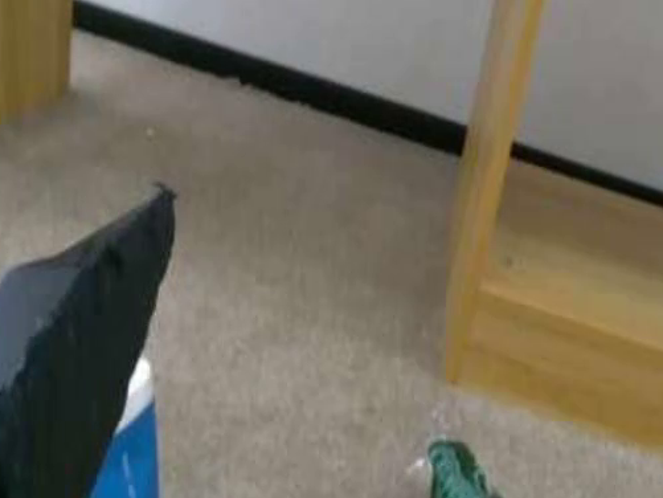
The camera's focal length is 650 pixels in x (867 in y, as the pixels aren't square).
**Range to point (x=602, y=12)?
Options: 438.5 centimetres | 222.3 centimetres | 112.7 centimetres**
112.7 centimetres

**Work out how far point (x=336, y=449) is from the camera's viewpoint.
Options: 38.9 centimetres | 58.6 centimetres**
58.6 centimetres

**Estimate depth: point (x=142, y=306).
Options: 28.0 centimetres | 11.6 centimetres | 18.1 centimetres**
11.6 centimetres

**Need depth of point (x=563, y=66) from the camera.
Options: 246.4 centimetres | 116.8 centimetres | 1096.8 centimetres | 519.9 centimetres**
116.8 centimetres

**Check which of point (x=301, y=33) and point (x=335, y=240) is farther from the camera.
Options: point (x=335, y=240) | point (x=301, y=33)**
point (x=301, y=33)

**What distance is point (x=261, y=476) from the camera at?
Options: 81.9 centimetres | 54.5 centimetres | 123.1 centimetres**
54.5 centimetres

